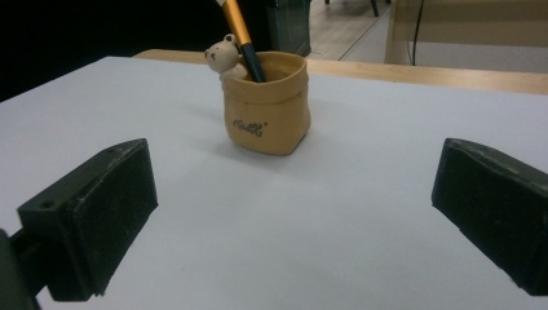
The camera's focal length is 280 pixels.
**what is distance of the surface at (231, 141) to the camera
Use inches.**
approx. 11.9 in

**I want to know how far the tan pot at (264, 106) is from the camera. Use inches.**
approx. 9.4 in

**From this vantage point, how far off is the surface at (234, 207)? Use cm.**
approx. 22.8 cm

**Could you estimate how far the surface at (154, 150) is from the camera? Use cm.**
approx. 31.0 cm

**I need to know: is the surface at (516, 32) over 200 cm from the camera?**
no

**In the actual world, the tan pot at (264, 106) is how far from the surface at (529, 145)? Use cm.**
approx. 22.2 cm

